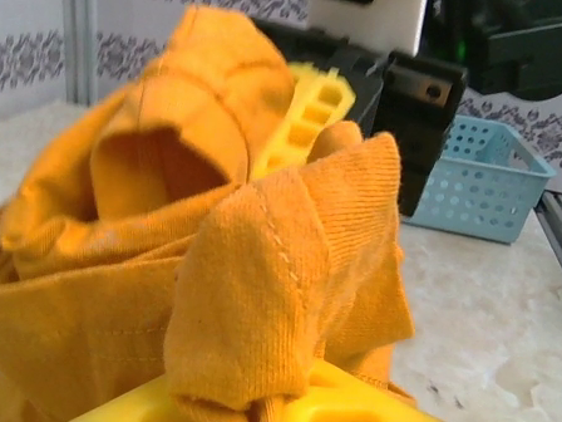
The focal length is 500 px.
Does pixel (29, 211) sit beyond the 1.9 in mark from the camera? Yes
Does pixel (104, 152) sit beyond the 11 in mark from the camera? No
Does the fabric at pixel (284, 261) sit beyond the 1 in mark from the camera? Yes
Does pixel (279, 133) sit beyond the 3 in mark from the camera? Yes
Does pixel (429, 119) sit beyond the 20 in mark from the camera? No
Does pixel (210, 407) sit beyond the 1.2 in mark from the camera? Yes
